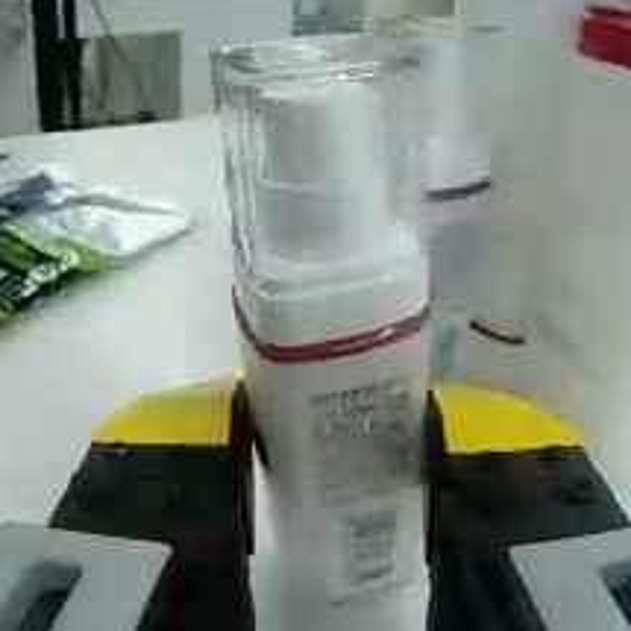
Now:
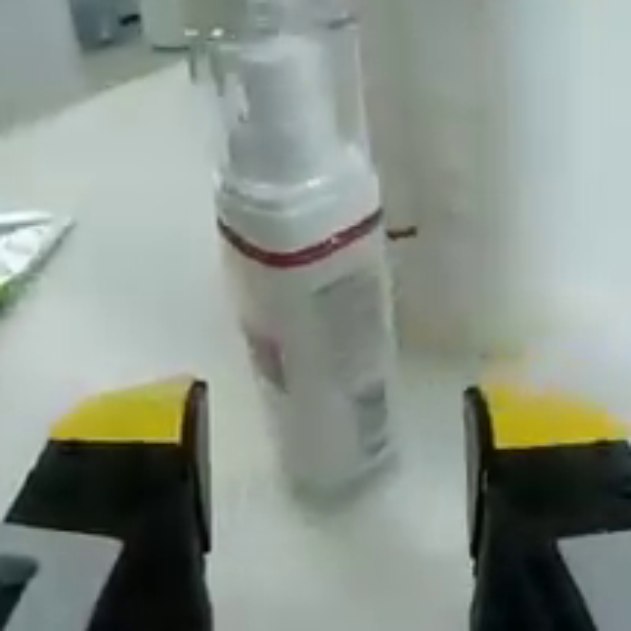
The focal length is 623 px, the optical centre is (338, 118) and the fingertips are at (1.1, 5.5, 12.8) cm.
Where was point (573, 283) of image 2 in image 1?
out of view
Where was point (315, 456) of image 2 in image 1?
[308, 564]
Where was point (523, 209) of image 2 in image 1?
out of view
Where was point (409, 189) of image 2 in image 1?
[523, 292]
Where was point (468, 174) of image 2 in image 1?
[588, 289]
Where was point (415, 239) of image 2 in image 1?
[520, 349]
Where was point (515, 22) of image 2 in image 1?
out of view
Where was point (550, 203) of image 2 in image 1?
out of view
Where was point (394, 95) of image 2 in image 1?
[539, 182]
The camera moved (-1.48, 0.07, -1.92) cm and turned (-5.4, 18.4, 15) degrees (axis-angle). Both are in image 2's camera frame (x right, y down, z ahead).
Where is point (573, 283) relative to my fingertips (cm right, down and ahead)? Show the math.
In image 1: out of view, so can't triangulate
Depth ≈ 21.6 cm
Right of the camera ≈ 8.8 cm
Down from the camera ≈ 6.2 cm
Offset = (right, down, depth) - fingertips = (8.8, 6.2, 21.6) - (1.1, 5.5, 12.8) = (7.7, 0.7, 8.8) cm
Is that point where the fingertips would close? no
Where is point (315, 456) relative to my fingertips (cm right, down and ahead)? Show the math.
In image 1: (308, 564)
Lens distortion: too large to triangulate
Depth ≈ 13.4 cm
Right of the camera ≈ -0.5 cm
Down from the camera ≈ 8.1 cm
Offset = (right, down, depth) - fingertips = (-0.5, 8.1, 13.4) - (1.1, 5.5, 12.8) = (-1.6, 2.6, 0.6) cm
Is that point where the fingertips would close? no
